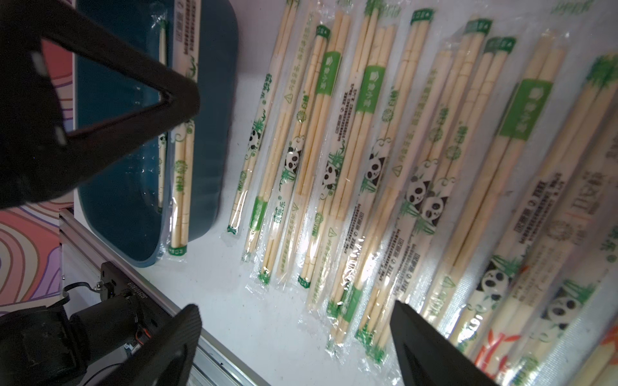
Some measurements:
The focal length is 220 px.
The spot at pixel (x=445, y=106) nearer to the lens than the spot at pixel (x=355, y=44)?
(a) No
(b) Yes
b
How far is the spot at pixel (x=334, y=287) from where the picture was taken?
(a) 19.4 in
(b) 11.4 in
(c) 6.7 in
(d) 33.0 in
c
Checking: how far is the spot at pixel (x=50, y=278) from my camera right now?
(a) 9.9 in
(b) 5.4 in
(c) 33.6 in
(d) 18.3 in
d
